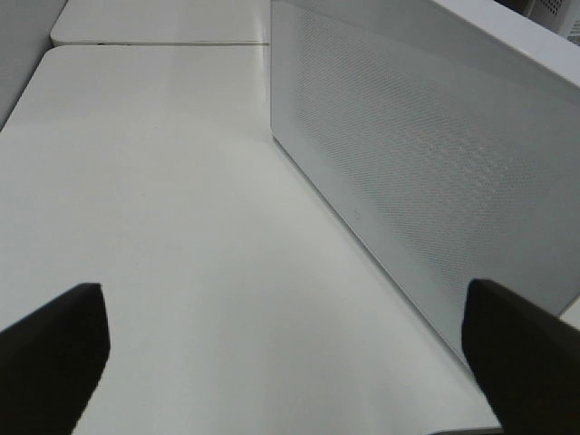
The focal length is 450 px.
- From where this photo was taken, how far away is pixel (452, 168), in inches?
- approximately 11.4 inches
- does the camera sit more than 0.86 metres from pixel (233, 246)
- nope
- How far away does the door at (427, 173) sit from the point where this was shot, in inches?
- approximately 12.3 inches
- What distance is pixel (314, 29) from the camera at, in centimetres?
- approximately 37.7 centimetres
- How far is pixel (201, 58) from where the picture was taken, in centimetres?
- approximately 66.3 centimetres
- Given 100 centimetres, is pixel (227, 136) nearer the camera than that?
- yep
